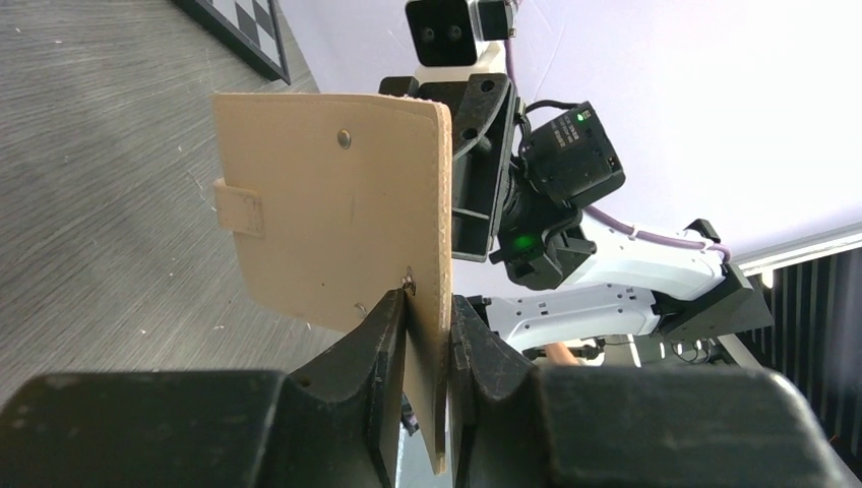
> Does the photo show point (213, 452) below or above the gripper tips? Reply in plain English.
In the photo, point (213, 452) is below the gripper tips.
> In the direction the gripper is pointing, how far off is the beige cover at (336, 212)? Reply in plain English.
1.0in.
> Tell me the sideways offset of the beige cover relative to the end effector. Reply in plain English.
It comes to 1.2in to the left.
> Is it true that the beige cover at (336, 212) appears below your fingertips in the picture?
No.
